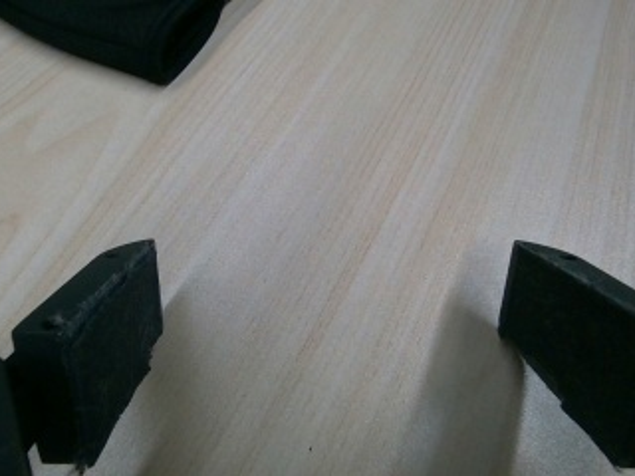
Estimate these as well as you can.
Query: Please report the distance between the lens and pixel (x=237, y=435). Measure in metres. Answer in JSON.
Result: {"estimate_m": 0.092}
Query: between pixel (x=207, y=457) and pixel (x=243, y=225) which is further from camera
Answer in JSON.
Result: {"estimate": "pixel (x=243, y=225)"}
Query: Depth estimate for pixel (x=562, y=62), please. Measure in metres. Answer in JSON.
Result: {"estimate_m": 0.152}
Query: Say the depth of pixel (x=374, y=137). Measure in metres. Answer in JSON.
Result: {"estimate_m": 0.133}
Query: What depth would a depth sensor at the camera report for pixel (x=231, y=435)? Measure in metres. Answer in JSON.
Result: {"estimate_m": 0.092}
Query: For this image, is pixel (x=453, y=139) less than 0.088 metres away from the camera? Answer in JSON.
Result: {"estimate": false}
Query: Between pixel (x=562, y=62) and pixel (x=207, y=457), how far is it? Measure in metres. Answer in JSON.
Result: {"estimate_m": 0.164}
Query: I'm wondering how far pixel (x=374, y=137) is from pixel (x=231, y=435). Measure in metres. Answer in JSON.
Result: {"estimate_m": 0.091}
